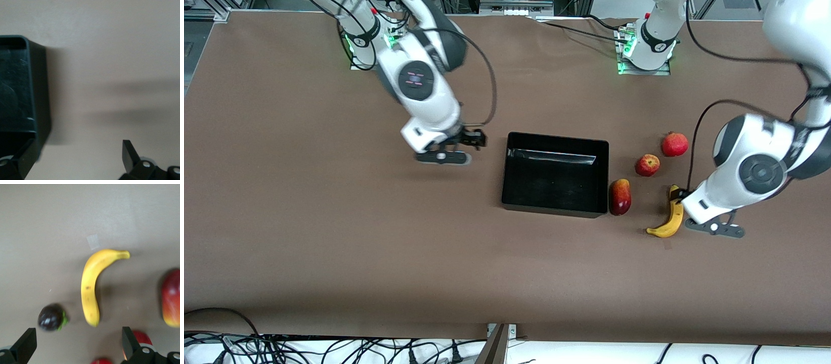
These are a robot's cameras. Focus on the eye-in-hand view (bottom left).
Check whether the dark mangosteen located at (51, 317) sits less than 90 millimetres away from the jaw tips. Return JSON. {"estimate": false}
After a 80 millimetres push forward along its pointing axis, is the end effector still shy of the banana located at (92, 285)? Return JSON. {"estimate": true}
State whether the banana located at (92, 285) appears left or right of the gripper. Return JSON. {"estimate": "right"}
